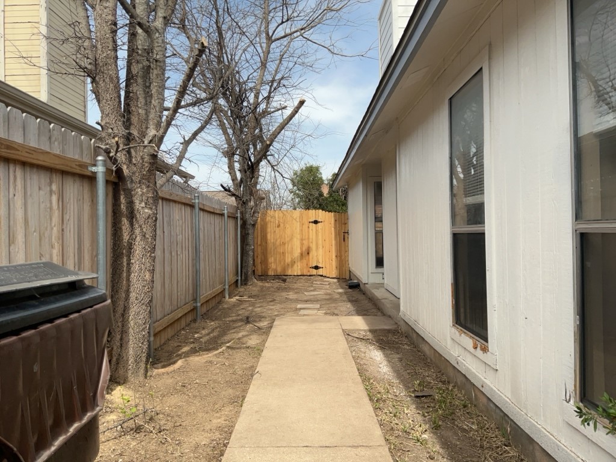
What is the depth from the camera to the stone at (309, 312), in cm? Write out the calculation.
Edge pixels: (298, 312), (324, 312)
True size across the view ≈ 38.2 cm
Apparent size = 324 − 298 = 26 px
Focal length ≈ 480 px
Distance = focal length × true size / apparent size = 480 × 38.2 / 26 = 705.2 cm
